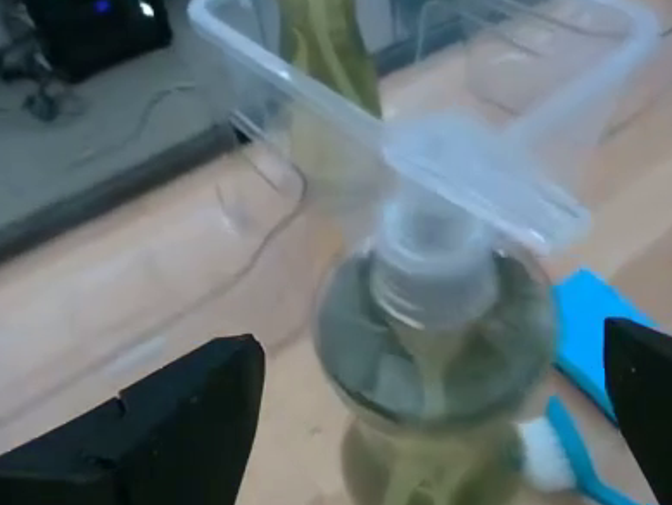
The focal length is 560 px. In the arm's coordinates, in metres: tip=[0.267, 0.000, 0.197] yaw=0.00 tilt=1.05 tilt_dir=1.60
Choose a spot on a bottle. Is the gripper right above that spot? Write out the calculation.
Bottle: pixel (436, 331)
Where the gripper would land: (423, 403)
Offset right in the picture ≈ 0.004 m
Offset up in the picture ≈ 0.013 m
Picture right, in the arm's axes = (cos(yaw), sin(yaw)) = (cos(0.00), sin(0.00)) = (1.000, 0.000)
Picture up, in the arm's axes = (-sin(yaw), cos(yaw)) = (0.000, 1.000)
Move = offset right × picture right + offset up × picture up = 0.004 × (1.000, 0.000) + 0.013 × (0.000, 1.000) = (0.004, 0.013) m
Goal = tip + move = (0.267, 0.000) + (0.004, 0.013) = (0.271, 0.013) m
Length of the move = √(0.004² + 0.013²) = 0.014 m
Lined up (within 0.02 m)? 0.014 < 0.02, so yes
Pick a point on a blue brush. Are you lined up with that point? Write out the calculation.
Blue brush: pixel (560, 469)
Where the gripper would land: (423, 403)
Offset right in the picture ≈ 0.072 m
Offset up in the picture ≈ 0.037 m, after correcting for the viewing angle (in raw pixels, the point is below the landing spot)
Picture right, in the arm's axes = (cos(yaw), sin(yaw)) = (cos(0.00), sin(0.00)) = (1.000, 0.000)
Picture up, in the arm's axes = (-sin(yaw), cos(yaw)) = (0.000, 1.000)
Move = offset right × picture right + offset up × picture up = 0.072 × (1.000, 0.000) + 0.037 × (0.000, 1.000) = (0.072, 0.037) m
Goal = tip + move = (0.267, 0.000) + (0.072, 0.037) = (0.339, 0.037) m
Length of the move = √(0.072² + 0.037²) = 0.081 m
Lined up (within 0.02 m)? 0.081 ≥ 0.02, so no
